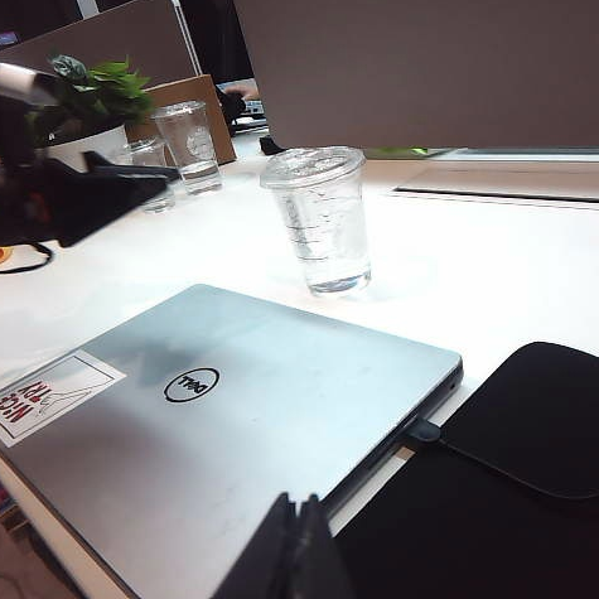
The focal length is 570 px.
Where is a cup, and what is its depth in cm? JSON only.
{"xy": [314, 183], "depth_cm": 47.0}
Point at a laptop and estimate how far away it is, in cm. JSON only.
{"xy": [160, 438], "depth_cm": 36.5}
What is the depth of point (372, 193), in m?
0.809
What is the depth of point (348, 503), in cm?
30.3
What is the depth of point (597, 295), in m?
0.449
